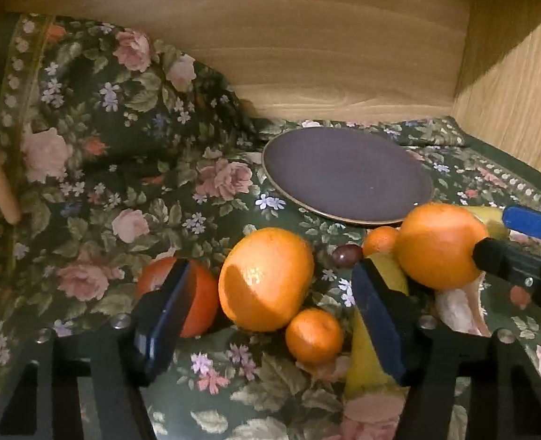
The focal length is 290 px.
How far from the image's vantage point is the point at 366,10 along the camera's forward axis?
12.90 inches

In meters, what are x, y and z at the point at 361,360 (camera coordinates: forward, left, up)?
(0.136, -0.048, -0.076)

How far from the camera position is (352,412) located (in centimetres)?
12.3

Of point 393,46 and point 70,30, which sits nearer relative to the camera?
point 70,30

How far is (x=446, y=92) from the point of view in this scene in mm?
445

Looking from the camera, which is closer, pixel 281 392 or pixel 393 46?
pixel 281 392

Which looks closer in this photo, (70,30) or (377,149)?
(70,30)

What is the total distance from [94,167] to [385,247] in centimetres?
27.9

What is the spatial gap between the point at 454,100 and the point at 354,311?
499 mm

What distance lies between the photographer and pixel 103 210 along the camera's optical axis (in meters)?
0.244

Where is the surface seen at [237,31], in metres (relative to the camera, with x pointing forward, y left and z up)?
(0.322, 0.045, 0.247)

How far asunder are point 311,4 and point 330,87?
0.133 metres

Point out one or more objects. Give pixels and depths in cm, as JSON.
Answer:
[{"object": "small mandarin", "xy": [314, 334], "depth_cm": 14.7}]

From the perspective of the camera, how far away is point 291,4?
1.010 feet

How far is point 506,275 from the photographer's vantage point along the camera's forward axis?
0.354 feet

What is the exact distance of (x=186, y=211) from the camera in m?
0.261

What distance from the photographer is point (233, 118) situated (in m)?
0.379

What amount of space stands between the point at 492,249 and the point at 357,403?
4.13 inches
